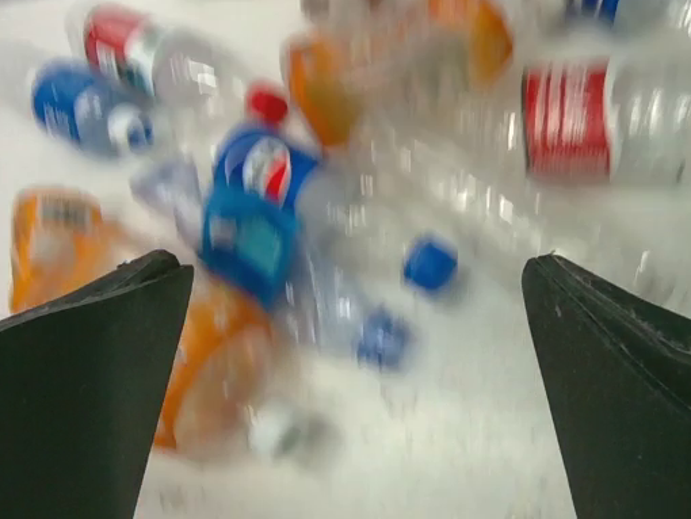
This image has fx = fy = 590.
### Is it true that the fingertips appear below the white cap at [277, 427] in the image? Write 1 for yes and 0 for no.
0

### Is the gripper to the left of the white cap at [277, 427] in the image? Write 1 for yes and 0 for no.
0

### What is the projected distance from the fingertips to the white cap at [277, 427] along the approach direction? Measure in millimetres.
22 millimetres

